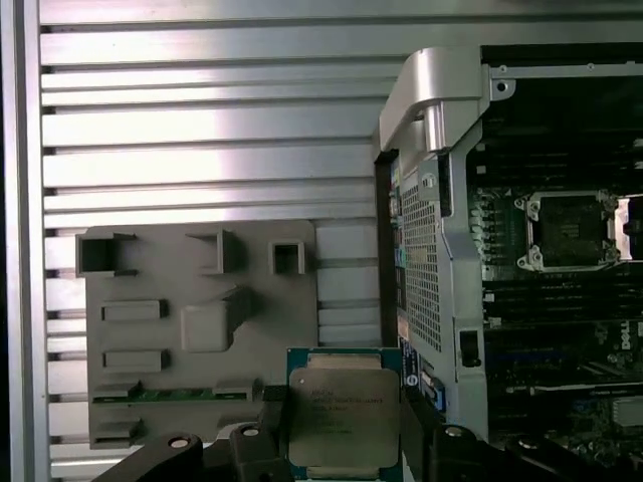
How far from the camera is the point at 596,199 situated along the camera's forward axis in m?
0.369

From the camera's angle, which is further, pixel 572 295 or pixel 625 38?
pixel 625 38

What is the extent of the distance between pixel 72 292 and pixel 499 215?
411 mm

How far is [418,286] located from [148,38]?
348mm

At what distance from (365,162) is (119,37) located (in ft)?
0.889

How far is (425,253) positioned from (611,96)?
0.167 meters

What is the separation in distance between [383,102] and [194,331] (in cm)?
28.1

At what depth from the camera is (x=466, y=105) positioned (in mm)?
221

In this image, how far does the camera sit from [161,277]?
14.83 inches

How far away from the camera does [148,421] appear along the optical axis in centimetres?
37.3

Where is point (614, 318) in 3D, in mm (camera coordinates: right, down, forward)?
(276, 69, 368)

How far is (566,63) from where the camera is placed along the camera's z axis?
0.220 metres

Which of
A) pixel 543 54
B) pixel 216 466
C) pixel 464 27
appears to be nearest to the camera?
pixel 216 466

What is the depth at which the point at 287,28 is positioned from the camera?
390 millimetres

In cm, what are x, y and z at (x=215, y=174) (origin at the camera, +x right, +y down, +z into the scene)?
(-10.1, -6.9, 38.6)

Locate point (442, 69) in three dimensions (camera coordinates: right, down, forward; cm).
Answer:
(6.8, -9.7, 21.9)

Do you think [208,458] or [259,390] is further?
[259,390]

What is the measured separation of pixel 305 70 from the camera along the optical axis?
0.390 metres

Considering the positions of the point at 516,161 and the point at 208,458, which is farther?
the point at 516,161

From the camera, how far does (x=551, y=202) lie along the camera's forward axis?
368 mm

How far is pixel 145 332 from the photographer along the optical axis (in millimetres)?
375

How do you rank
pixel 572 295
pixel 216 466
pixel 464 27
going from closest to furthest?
pixel 216 466 < pixel 572 295 < pixel 464 27

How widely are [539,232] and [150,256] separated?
0.365 meters
